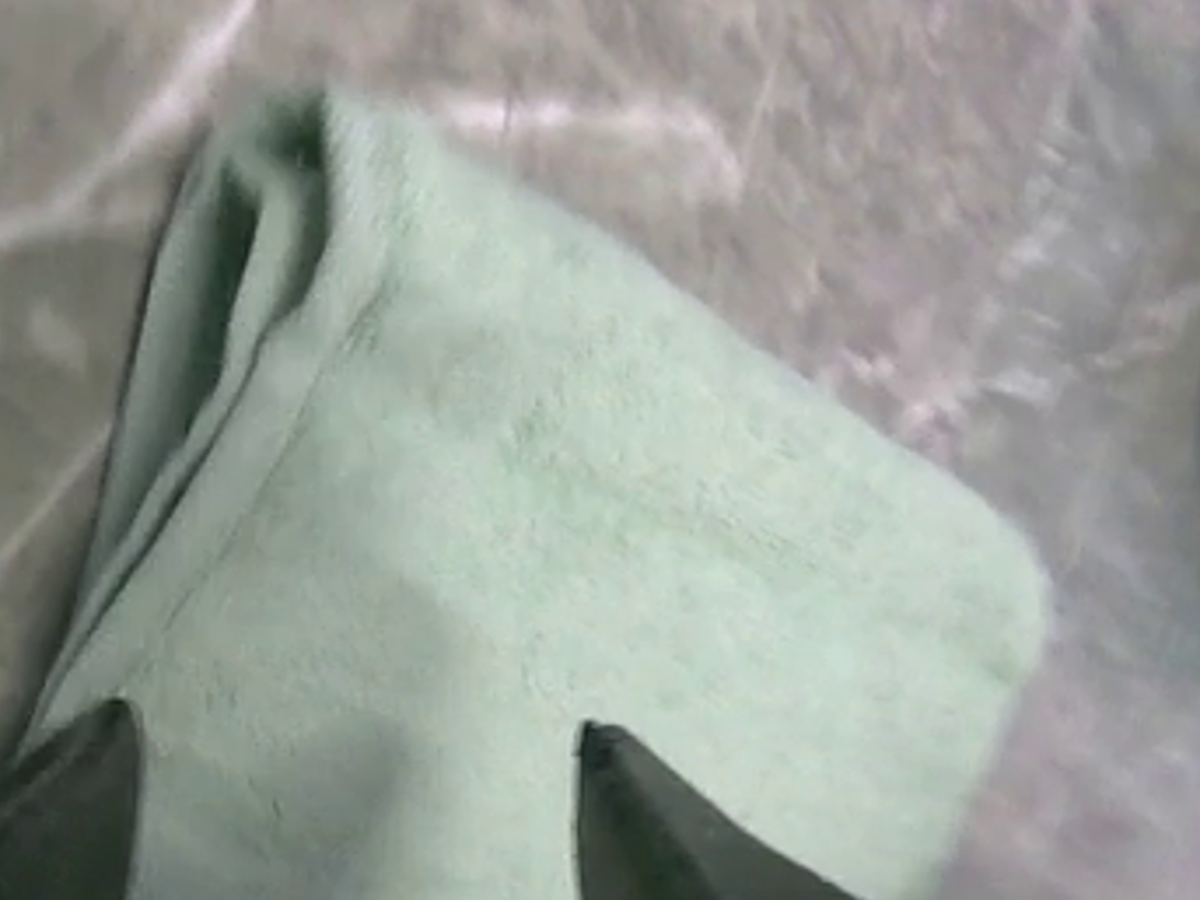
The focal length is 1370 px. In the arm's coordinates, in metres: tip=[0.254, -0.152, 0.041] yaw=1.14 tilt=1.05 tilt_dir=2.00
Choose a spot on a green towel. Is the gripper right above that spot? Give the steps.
Green towel: at (460, 495)
Going straight down, the gripper lands at: (209, 708)
Error right in the picture: about 0.040 m
Error up in the picture: about 0.024 m
Picture right, in the arm's axes = (cos(yaw), sin(yaw)) = (cos(1.14), sin(1.14)) = (0.418, 0.909)
Picture up, in the arm's axes = (-sin(yaw), cos(yaw)) = (-0.909, 0.418)
Move = error right * picture right + error up * picture up = 0.040 * (0.418, 0.909) + 0.024 * (-0.909, 0.418) = (-0.005, 0.046) m
Goal = tip + move = (0.254, -0.152) + (-0.005, 0.046) = (0.249, -0.106) m
Distance to move = sqrt((-0.005)^2 + 0.046^2) = 0.046 m
Lined up (within 0.02 m)? 0.046 >= 0.02, so no
